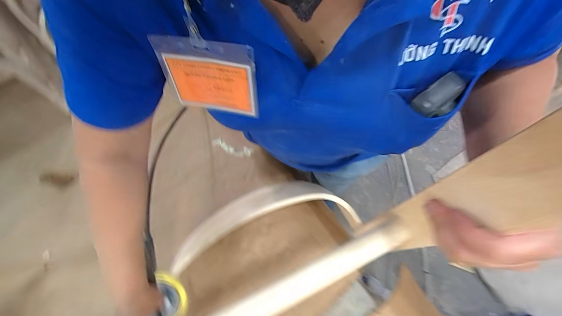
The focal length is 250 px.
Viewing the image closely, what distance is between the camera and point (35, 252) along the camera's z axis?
2.275 ft

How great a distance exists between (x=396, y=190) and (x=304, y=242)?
0.891 m

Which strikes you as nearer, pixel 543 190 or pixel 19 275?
pixel 543 190

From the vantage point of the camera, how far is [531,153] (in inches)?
5.09

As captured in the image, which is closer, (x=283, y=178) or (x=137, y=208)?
(x=137, y=208)

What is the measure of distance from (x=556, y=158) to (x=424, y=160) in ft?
4.872

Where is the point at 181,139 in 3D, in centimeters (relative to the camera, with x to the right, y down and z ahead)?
(-30.9, -5.6, 77.0)

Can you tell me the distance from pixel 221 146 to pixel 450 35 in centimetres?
64.8

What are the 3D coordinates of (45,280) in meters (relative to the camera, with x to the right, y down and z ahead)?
(-0.646, 0.336, 0.680)

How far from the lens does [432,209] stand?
0.227m

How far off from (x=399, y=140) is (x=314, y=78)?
0.370ft

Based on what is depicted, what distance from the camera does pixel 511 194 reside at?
15.0cm

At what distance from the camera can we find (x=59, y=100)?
82.0 centimetres

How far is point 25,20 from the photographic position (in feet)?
2.489

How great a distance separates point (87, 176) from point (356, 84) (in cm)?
34.5

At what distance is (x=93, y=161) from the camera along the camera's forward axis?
1.073ft

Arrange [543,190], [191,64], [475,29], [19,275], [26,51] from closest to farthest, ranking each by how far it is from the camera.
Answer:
1. [543,190]
2. [475,29]
3. [191,64]
4. [19,275]
5. [26,51]

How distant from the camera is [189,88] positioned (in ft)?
0.887

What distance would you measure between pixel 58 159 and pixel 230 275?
63.9 cm

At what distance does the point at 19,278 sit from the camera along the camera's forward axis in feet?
2.159

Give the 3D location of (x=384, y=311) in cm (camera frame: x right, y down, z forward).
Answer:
(25.8, 38.1, 61.6)

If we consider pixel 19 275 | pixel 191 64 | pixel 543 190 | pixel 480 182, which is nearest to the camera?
pixel 543 190

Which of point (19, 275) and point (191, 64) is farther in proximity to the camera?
point (19, 275)
